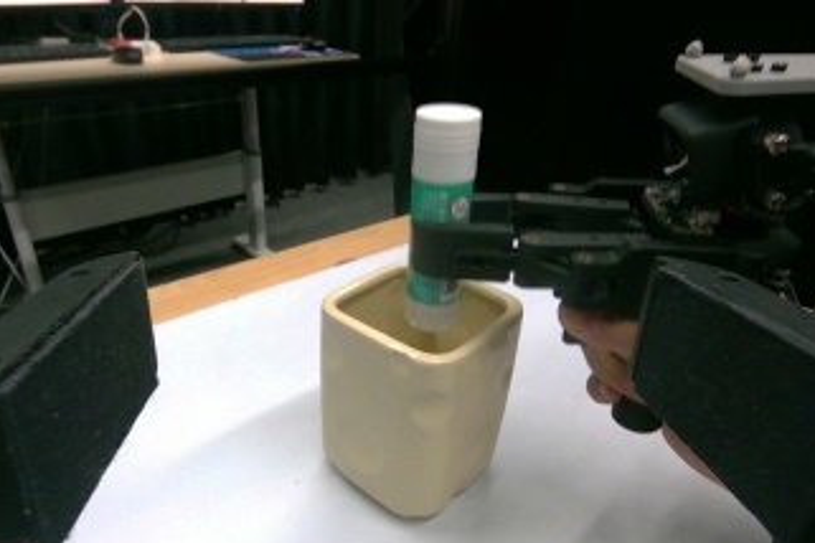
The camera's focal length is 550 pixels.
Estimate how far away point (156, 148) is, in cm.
210.6
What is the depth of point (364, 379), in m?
0.26
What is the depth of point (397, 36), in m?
2.58
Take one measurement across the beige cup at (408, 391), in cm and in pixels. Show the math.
Actual span ≈ 9.6 cm
Opposite edges: (322, 374), (504, 410)
Apparent span = sqrt((504 - 322)^2 + (410 - 374)^2) = 186 px
